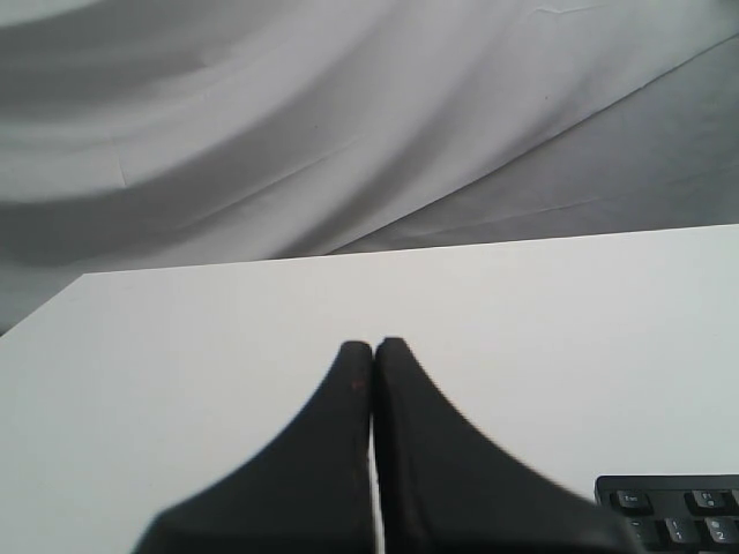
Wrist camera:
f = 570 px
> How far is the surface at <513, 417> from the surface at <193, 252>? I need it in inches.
Looks like 37.4 inches.
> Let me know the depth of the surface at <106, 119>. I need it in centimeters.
Estimated at 108.4 centimeters.
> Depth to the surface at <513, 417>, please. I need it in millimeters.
Its depth is about 393 millimeters.
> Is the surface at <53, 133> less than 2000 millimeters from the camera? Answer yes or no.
Yes.
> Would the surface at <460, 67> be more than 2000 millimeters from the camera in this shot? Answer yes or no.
No.
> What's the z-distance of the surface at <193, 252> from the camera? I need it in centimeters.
Roughly 121.1 centimeters from the viewpoint.
